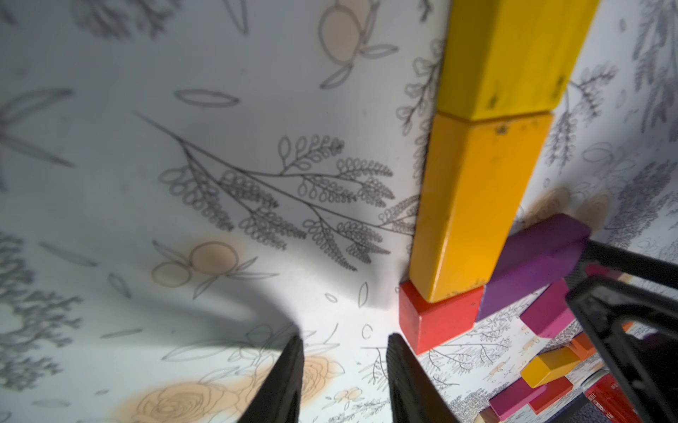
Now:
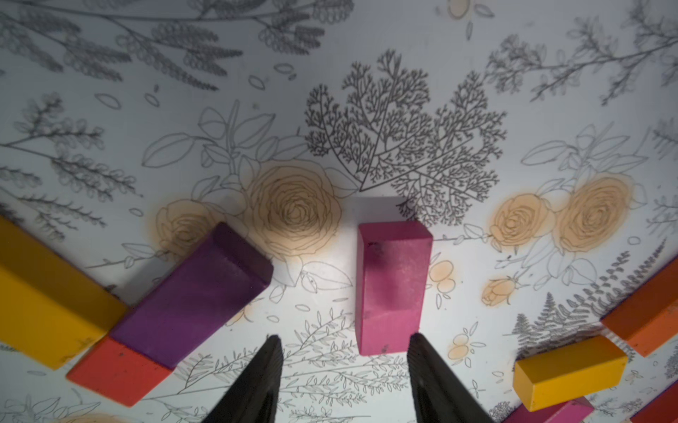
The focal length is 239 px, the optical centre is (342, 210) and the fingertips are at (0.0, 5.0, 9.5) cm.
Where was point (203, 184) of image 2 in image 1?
[581, 185]
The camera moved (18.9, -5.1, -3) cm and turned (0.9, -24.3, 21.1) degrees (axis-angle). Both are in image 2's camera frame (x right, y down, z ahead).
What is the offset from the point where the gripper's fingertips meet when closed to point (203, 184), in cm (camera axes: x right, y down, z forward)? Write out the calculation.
Same point in image 1: (581, 185)
Lens distortion: small
Corrected for the turn = (581, 185) rotated by (-0.9, 24.3, -21.1) degrees = (898, -24)
Parallax in x = 898 - 203 = 695 px
Pixels from centre = 898 - 342 = 556 px
Depth = (focal length × move right - pixels from centre × move ahead) / parallax = (239 × 18.9 - 556 × (-3)) / 695 = (4517.1 - (-1668)) / 695 = 6185.1 / 695 = 8.9 cm
Right of the camera = (x - centre x) × depth / focal length = (203 - 342) × 8.9 / 239 = -5.2 cm
Down from the camera = (y - centre y) × depth / focal length = (184 - 210) × 8.9 / 239 = -1.0 cm
From the fingertips = (right, down, depth) - fingertips = (-5.2, -1.0, 8.9) - (0.0, 5.0, 9.5) = (-5.2, -6.0, -0.6) cm
Would the fingertips close on that exact spot? no
